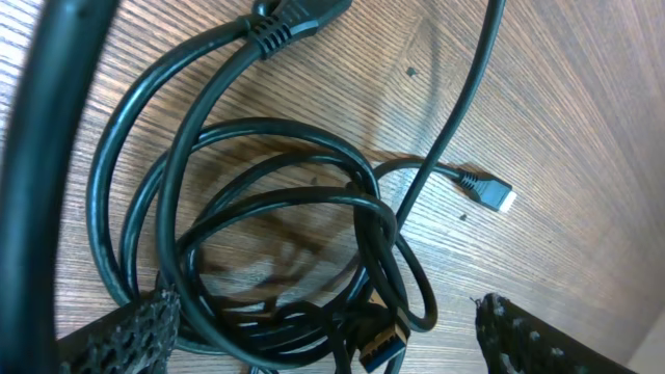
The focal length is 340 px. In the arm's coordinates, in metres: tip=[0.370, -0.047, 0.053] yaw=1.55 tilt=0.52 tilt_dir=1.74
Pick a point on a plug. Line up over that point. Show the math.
Plug: pixel (488, 190)
Where the gripper would land: (256, 215)
Error right in the picture ~ 0.155 m
Error up in the picture ~ -0.015 m, after correcting for the viewing angle (in raw pixels, the point is above the landing spot)
Picture right, in the arm's axes = (cos(yaw), sin(yaw)) = (cos(1.55), sin(1.55)) = (0.021, 1.000)
Picture up, in the arm's axes = (-sin(yaw), cos(yaw)) = (-1.000, 0.021)
Move = error right * picture right + error up * picture up = 0.155 * (0.021, 1.000) + (-0.015) * (-1.000, 0.021) = (0.018, 0.155) m
Target = tip + move = (0.370, -0.047) + (0.018, 0.155) = (0.388, 0.108) m
Length of the move = sqrt(0.018**2 + 0.155**2) = 0.156 m
Already lined up (within 0.02 m)? 0.156 >= 0.02, so no
